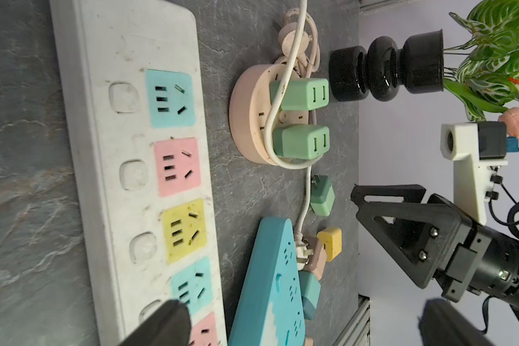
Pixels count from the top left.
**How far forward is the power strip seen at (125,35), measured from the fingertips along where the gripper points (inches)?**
Around 4.3 inches.

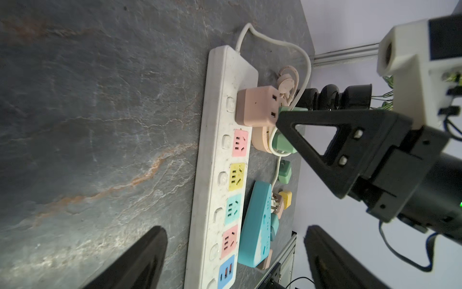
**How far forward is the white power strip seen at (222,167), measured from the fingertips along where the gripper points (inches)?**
Around 3.7 inches.

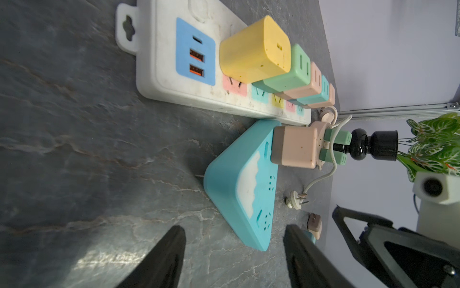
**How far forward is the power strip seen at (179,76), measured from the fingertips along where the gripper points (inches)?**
Around 1.9 inches.

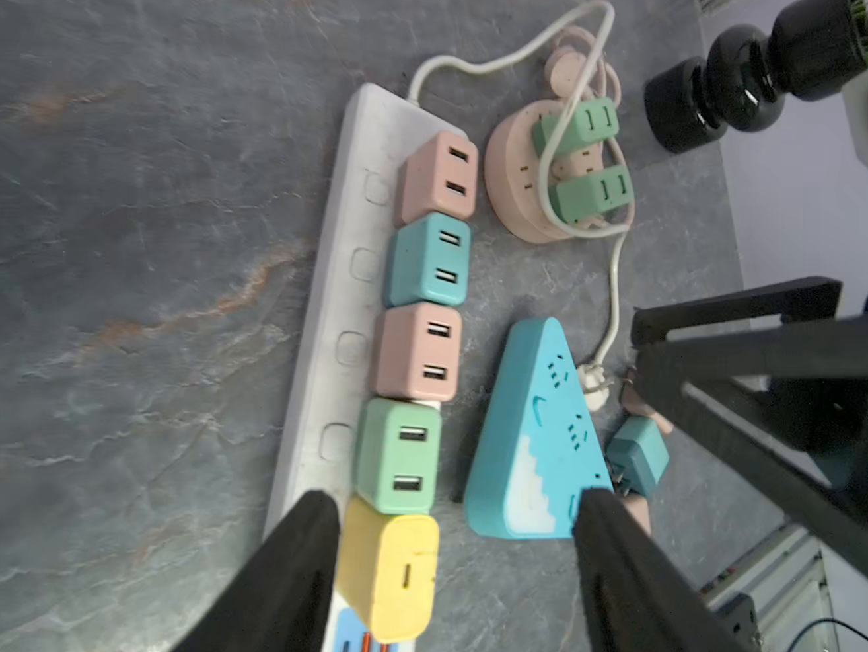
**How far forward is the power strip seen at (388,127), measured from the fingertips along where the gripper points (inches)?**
Around 7.9 inches.

